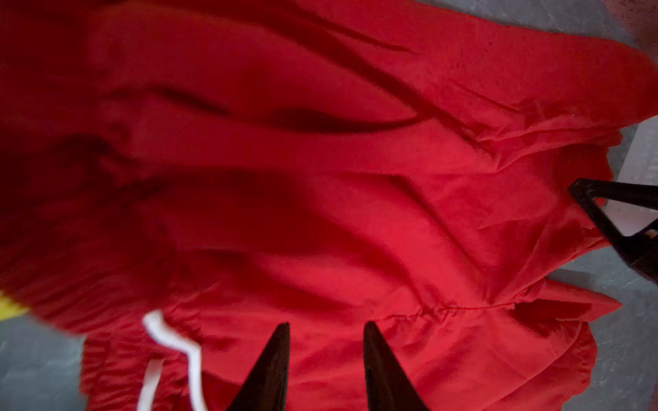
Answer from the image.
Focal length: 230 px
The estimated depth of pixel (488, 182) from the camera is 21cm.
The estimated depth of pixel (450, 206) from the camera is 20cm.
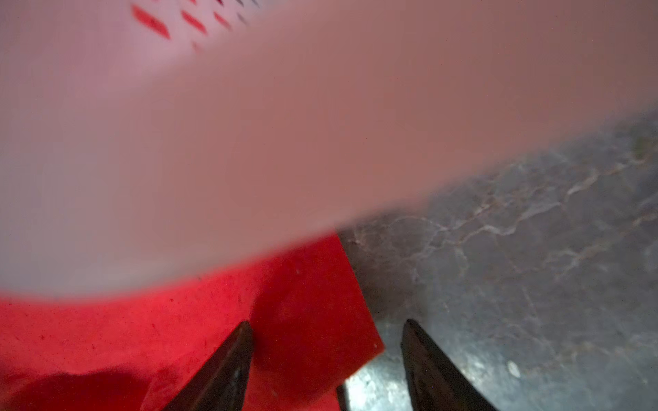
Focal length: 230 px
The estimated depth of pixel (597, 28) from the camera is 10cm.
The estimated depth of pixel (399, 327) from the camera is 11cm.
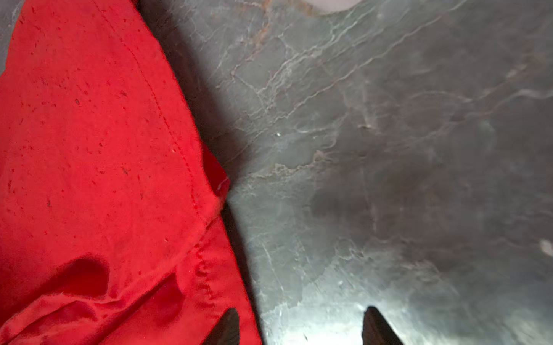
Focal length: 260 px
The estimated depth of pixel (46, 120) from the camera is 20cm.
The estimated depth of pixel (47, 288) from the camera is 21cm.
